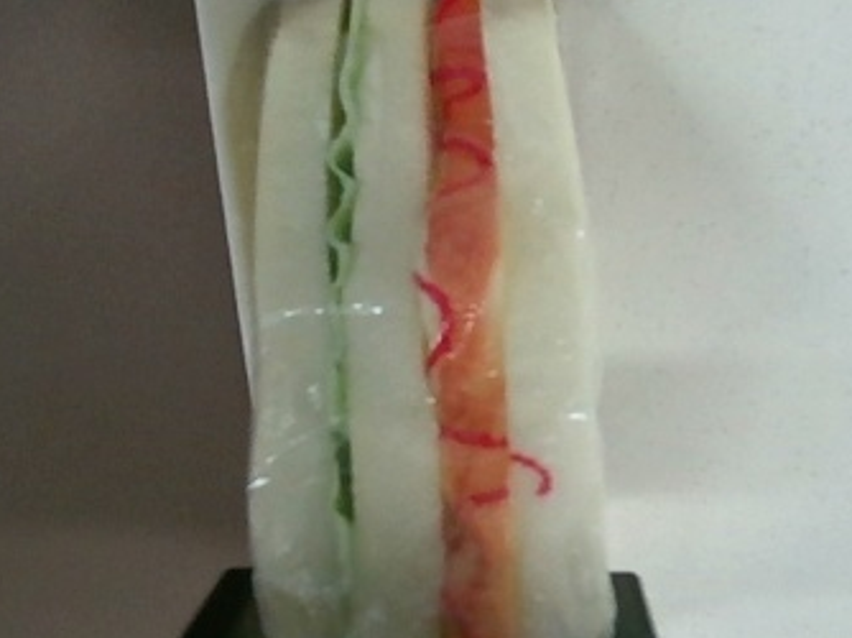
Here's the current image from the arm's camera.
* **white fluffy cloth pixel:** not in frame
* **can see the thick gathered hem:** false
